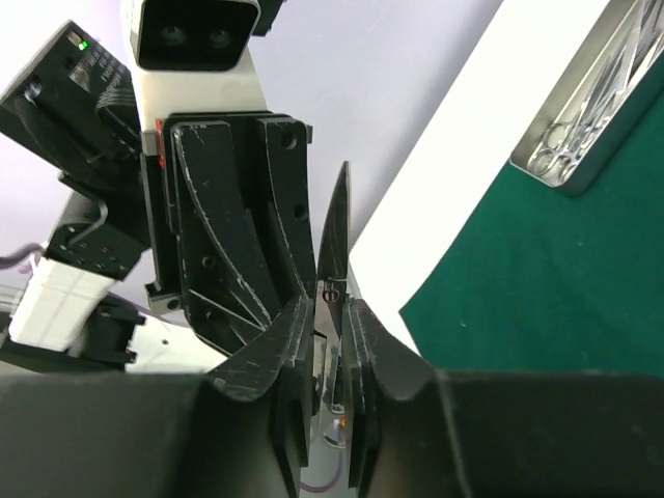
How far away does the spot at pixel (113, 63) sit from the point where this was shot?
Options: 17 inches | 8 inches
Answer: 8 inches
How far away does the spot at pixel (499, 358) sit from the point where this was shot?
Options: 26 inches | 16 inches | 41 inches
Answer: 16 inches
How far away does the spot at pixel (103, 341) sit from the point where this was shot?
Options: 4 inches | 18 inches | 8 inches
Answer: 18 inches
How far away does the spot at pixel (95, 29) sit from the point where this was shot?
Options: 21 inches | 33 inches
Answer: 21 inches
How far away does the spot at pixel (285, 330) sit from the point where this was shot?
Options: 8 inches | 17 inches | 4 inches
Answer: 4 inches
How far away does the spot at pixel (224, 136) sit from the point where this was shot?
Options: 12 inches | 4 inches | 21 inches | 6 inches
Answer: 6 inches
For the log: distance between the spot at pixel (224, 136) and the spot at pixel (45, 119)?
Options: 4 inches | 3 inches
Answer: 4 inches
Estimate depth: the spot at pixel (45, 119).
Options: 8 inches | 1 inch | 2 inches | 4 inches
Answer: 8 inches
